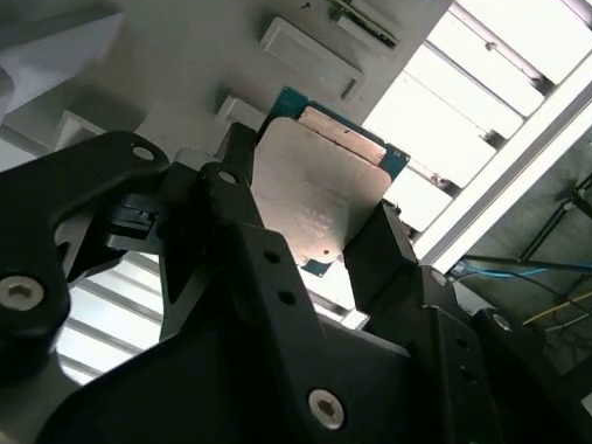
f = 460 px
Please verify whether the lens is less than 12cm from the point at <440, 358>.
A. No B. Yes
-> B
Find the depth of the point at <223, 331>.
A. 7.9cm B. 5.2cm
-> A
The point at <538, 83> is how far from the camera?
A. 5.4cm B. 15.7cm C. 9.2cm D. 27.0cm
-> D
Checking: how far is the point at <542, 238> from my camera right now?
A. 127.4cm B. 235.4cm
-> A
